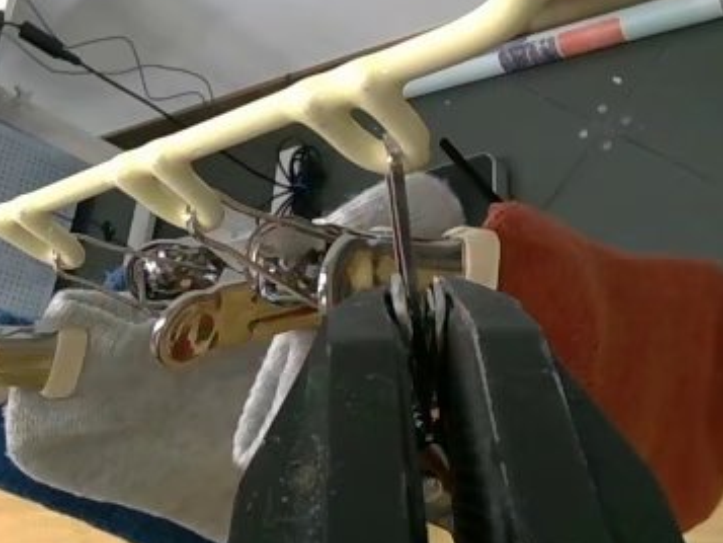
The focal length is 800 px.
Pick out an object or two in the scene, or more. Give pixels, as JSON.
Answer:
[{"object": "end clip", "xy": [385, 266]}]

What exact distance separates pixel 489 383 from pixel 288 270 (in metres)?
0.055

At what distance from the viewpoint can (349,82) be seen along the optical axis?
0.337ft

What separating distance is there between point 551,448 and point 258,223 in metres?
0.069

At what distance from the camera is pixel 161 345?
11.6 centimetres

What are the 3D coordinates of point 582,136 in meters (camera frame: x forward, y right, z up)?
(1.204, 0.336, 0.207)

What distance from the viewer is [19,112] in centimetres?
109.2

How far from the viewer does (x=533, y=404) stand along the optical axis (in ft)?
0.237

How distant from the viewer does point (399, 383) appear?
7.5 cm

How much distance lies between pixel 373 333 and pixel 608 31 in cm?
122.0

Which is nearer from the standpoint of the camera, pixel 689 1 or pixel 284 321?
pixel 284 321

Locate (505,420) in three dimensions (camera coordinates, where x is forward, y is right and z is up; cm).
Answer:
(7.1, 1.3, -1.3)

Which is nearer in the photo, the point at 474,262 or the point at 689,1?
the point at 474,262

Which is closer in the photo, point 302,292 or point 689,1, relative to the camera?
point 302,292

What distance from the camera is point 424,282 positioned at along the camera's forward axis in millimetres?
126

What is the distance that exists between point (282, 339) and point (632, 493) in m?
0.077

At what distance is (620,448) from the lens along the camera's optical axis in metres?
0.070

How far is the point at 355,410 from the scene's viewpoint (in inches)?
2.80
